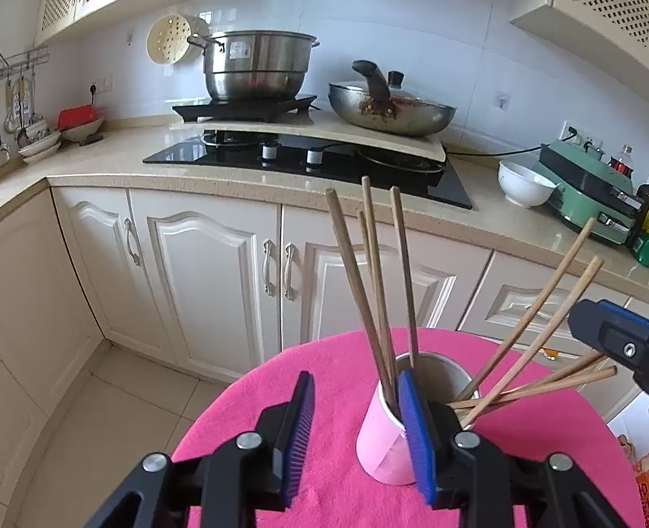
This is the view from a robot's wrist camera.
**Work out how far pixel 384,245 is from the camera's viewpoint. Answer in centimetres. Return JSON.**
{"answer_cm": 58.1}

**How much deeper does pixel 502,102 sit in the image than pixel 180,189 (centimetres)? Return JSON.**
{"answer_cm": 21.6}

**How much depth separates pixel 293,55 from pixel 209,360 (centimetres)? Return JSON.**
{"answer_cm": 29.5}

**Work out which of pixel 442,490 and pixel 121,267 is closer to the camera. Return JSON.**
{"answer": "pixel 442,490"}

